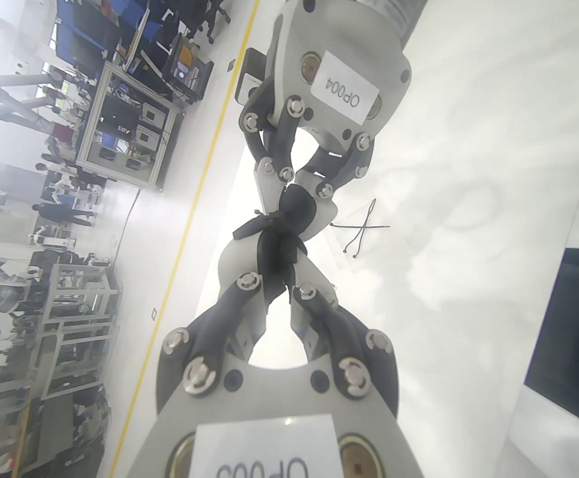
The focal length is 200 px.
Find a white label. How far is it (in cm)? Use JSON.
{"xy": [336, 85], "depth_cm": 10.0}
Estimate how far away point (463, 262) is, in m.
0.24
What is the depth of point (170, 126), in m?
2.82
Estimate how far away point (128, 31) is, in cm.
227.6
